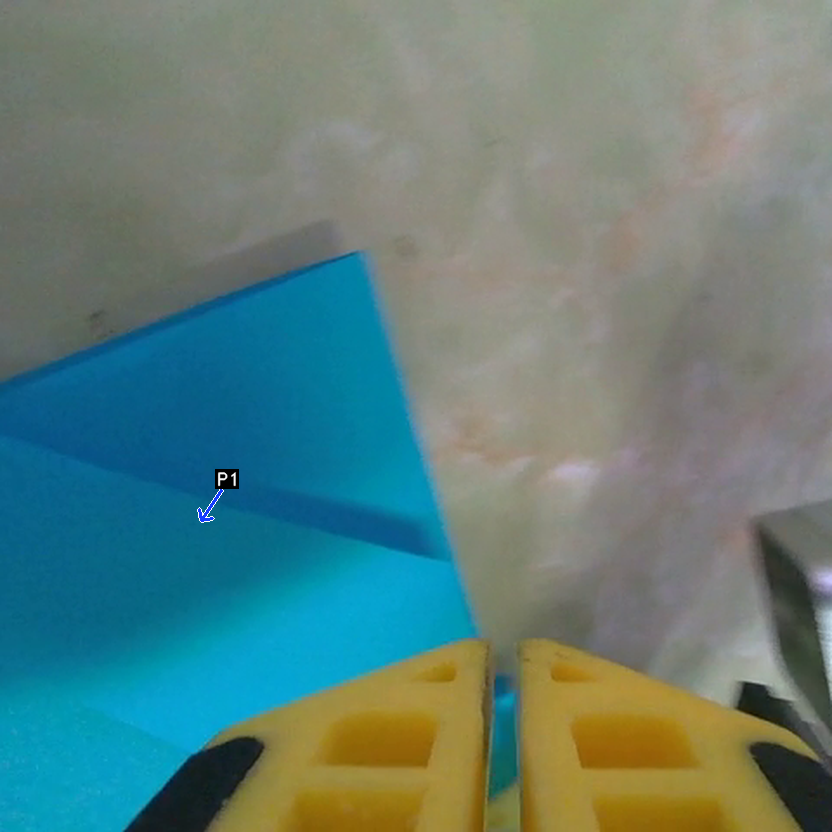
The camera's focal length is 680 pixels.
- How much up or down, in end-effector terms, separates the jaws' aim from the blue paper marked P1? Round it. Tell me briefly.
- A correction of 1 cm up.
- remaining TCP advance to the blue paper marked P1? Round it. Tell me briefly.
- The blue paper marked P1 is 1 cm ahead.
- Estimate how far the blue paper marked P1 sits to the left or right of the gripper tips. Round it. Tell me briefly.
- Close to 4 cm left.
